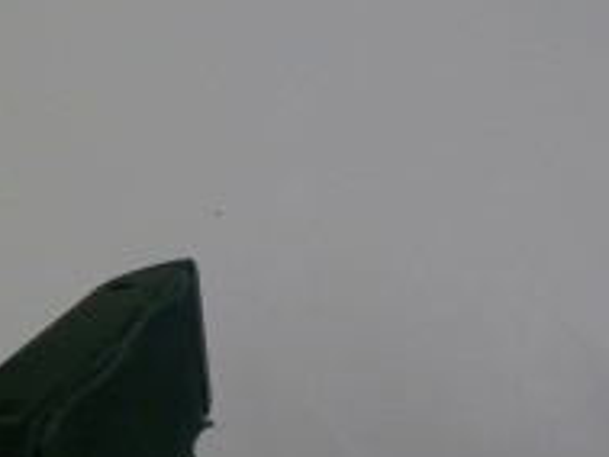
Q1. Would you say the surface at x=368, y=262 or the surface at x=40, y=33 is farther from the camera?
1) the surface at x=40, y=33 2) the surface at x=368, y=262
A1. 1) the surface at x=40, y=33

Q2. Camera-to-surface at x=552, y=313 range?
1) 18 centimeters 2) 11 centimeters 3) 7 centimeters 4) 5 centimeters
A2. 1) 18 centimeters

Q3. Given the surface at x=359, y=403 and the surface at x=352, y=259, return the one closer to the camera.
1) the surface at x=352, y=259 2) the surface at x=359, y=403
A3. 2) the surface at x=359, y=403

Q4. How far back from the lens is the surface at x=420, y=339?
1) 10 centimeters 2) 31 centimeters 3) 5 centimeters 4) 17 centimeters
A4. 4) 17 centimeters

